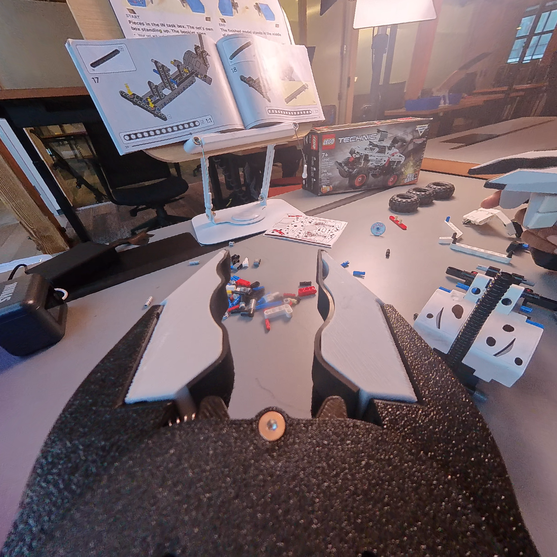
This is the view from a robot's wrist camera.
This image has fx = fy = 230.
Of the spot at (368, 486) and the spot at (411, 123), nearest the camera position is the spot at (368, 486).
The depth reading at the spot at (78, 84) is 256.1 cm.
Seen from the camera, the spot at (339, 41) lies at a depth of 373.5 cm.
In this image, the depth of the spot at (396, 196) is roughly 48.3 cm.
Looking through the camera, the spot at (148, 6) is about 31.1 cm away.
